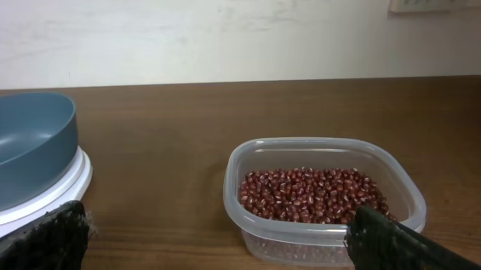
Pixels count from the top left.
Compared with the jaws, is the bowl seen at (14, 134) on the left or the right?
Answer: Left.
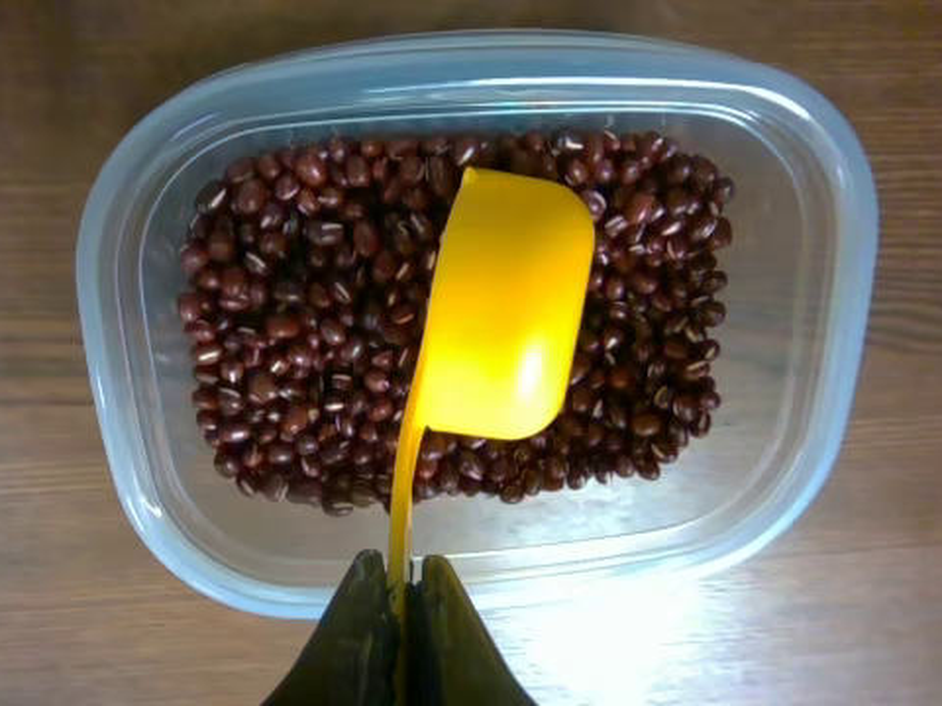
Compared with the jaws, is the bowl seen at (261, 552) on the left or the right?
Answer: Left.
